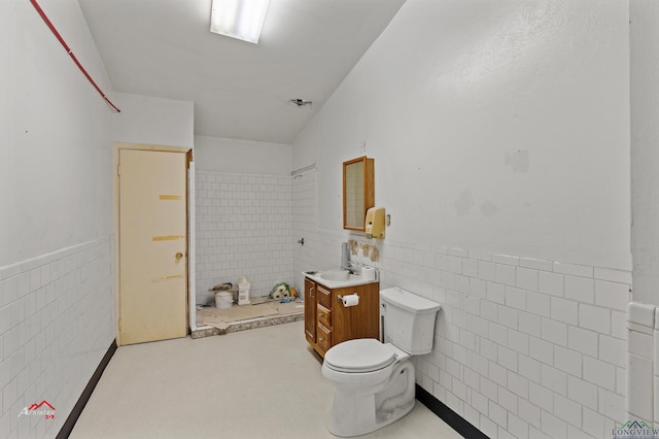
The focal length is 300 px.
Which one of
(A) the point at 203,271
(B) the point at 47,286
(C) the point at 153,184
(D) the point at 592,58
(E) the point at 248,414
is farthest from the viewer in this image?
(A) the point at 203,271

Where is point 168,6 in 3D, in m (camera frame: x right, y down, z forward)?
(-1.20, -1.59, 2.21)

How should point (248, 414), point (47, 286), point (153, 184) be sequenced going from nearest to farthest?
1. point (47, 286)
2. point (248, 414)
3. point (153, 184)

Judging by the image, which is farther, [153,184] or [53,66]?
[153,184]

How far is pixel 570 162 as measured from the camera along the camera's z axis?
130 centimetres

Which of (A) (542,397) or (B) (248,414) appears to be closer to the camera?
(A) (542,397)

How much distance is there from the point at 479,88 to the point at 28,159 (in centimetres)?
240

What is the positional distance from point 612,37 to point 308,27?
2.04m

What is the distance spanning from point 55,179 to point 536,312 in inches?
106

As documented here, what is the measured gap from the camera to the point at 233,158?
4527 mm

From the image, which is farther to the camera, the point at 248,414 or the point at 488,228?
the point at 248,414

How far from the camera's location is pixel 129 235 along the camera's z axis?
10.6ft

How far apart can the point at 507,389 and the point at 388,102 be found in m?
2.16

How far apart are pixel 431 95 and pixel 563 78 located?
0.85 m

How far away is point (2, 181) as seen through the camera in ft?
4.10

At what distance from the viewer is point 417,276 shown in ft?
7.30

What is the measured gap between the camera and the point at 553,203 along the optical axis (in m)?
1.37

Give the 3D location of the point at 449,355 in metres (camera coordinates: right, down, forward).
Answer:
(0.80, 0.90, 1.97)

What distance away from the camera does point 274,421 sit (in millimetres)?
2012

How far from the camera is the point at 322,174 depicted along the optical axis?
12.5 ft

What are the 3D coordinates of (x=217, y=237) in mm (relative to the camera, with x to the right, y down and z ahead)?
(-1672, 270, 4434)

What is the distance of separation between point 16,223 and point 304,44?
2398mm

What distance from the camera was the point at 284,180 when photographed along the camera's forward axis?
4.88 m
